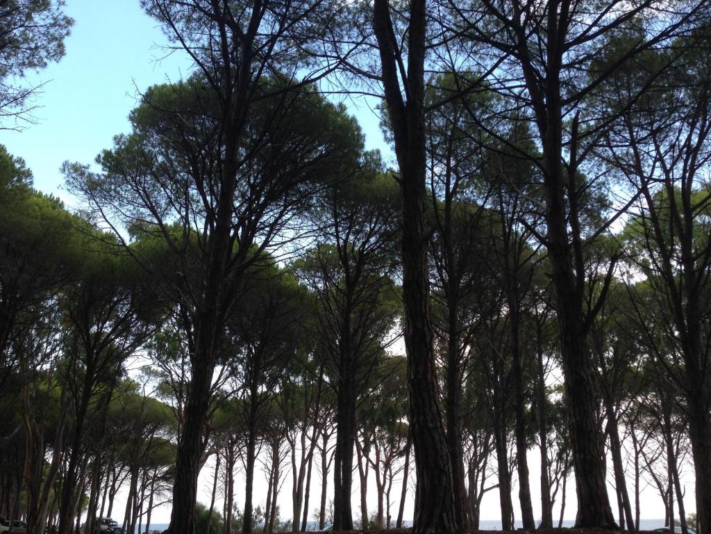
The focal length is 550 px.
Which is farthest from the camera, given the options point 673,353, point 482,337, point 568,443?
point 568,443

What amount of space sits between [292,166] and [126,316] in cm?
616

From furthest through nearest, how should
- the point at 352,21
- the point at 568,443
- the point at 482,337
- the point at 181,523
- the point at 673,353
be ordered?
the point at 568,443, the point at 482,337, the point at 673,353, the point at 352,21, the point at 181,523

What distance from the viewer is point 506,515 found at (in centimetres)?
1052

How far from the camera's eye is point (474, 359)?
14477mm

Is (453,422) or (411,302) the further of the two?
(453,422)

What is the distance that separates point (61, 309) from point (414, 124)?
33.8 feet

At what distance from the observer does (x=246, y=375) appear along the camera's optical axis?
12.9 metres

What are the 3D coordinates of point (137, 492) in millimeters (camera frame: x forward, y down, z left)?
(20375, 8394, 8135)

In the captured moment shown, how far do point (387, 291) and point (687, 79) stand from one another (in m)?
6.31

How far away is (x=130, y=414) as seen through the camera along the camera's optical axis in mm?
19125

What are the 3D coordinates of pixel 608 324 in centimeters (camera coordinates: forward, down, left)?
(1377, 144, -637)

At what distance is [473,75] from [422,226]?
14.1 feet

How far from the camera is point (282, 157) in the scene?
8.11m

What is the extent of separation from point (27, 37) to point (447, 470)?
286 inches

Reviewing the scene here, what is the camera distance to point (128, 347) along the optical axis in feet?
40.5

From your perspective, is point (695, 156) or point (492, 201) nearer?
point (695, 156)

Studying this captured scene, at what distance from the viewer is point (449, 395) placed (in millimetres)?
7414

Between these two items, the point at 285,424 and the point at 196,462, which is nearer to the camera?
the point at 196,462

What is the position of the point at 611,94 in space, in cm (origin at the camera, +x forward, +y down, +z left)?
(752, -237, -352)

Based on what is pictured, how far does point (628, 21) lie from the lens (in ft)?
19.0

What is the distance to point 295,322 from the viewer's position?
13.0m

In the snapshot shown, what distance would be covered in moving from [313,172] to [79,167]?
4129 millimetres
